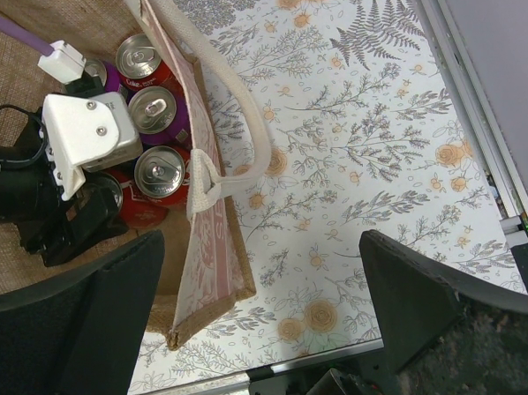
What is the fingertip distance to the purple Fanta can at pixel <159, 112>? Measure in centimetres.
25.9

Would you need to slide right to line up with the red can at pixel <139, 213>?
No.

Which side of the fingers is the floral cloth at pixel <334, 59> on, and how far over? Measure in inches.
right by 3.8

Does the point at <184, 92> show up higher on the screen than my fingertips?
Yes.

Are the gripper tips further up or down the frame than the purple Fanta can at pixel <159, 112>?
Down.

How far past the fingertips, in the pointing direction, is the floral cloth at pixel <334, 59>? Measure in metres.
0.363

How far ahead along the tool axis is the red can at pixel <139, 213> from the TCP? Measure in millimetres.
143

